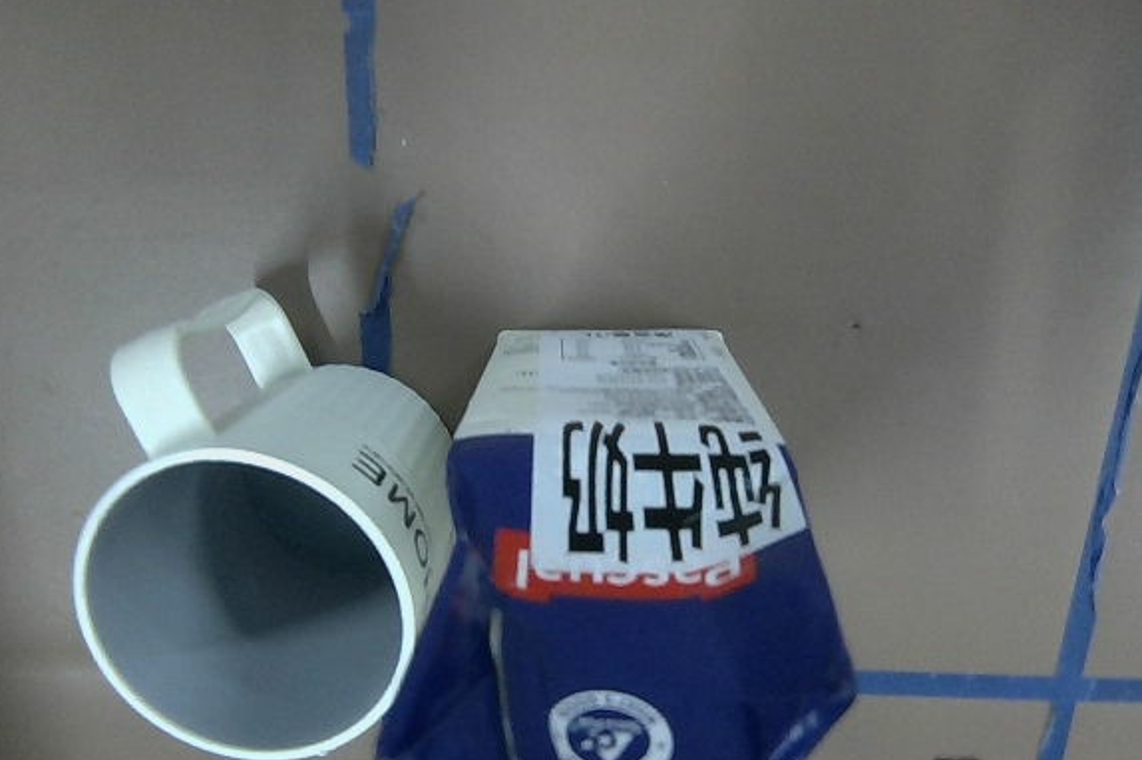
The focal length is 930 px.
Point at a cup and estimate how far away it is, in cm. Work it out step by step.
Position in the image: (259, 570)
Edges: (224, 755), (300, 348)
Apparent size = √((300 - 224)² + (755 - 348)²) = 414 px
Real size ≈ 12.0 cm
Distance from the camera = focal length · real size / apparent size = 930 · 12.0 / 414 = 27.0 cm
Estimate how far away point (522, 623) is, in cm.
14.1
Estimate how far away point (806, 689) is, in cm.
13.3
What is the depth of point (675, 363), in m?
0.24
